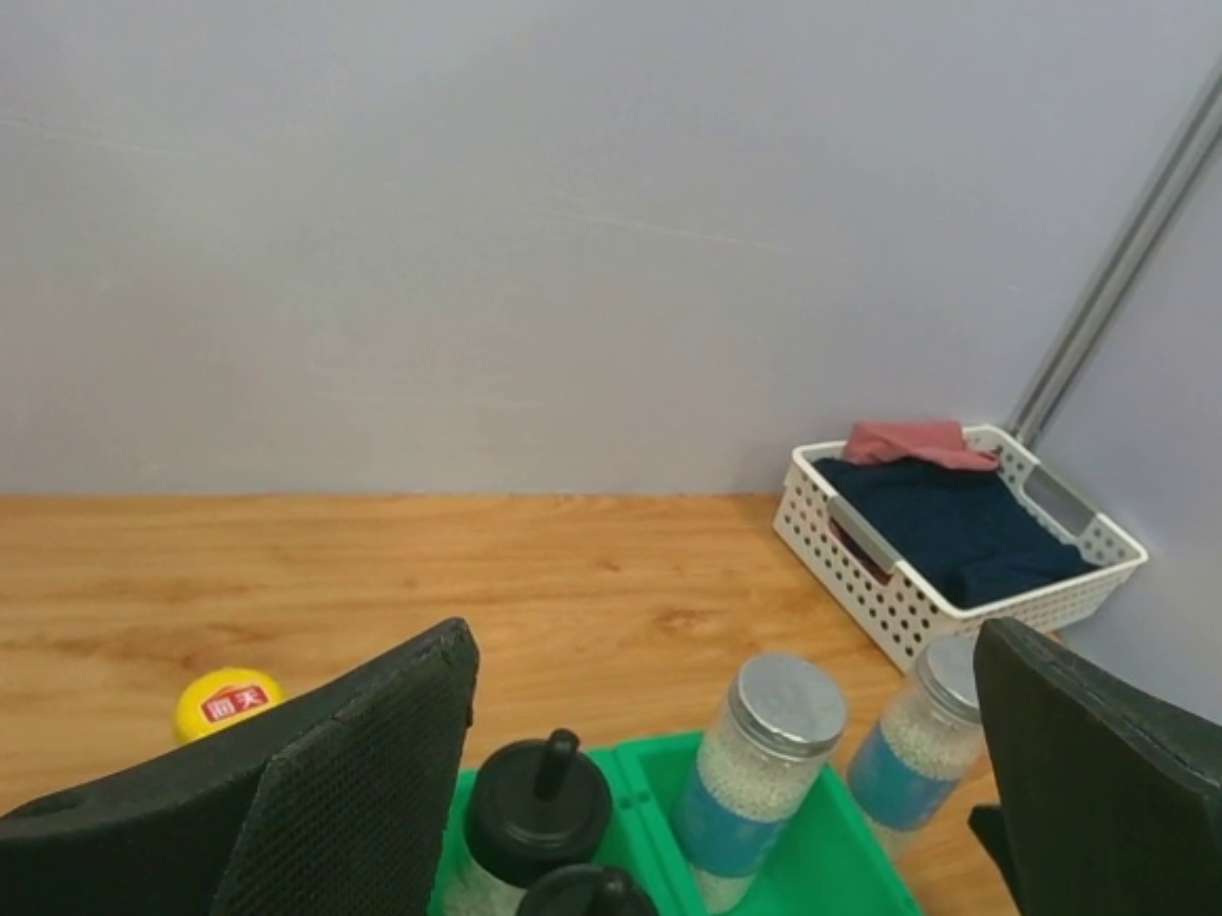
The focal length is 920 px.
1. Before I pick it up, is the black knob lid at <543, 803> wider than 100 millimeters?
No
